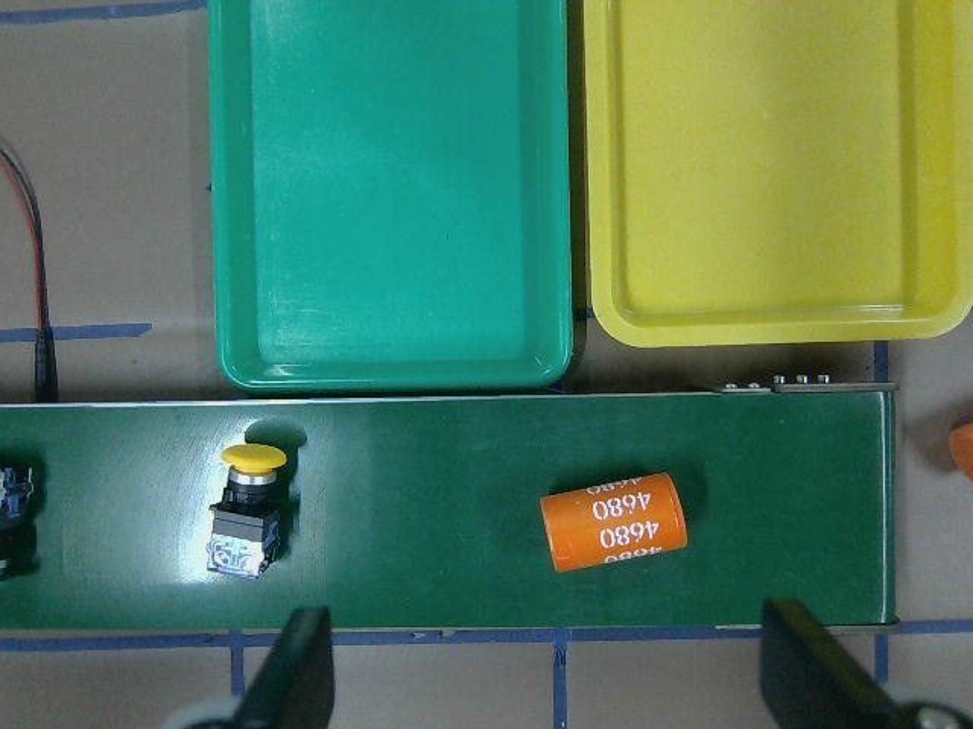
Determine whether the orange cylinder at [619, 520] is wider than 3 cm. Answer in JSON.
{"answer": true}

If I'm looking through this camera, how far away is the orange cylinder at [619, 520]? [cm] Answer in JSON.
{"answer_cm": 43.0}

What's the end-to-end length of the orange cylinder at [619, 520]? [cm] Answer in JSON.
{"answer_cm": 8.3}

